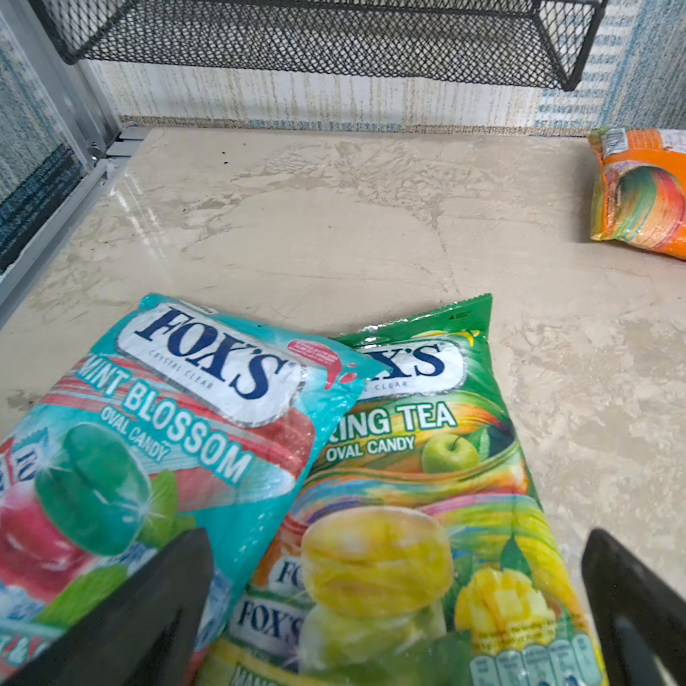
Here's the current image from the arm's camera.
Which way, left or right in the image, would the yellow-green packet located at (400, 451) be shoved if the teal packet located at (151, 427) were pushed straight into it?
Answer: right
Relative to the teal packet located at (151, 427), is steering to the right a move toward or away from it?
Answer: away from
